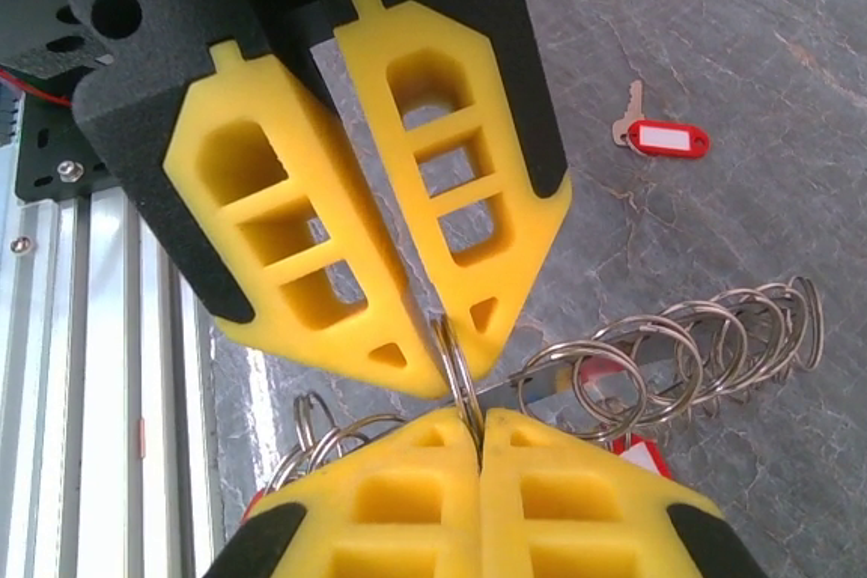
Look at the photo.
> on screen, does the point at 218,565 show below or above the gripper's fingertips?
below
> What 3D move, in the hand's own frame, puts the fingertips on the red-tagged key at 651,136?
0.098 metres right; 0.037 metres down; 0.267 metres forward
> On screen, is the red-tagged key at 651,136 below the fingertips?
no
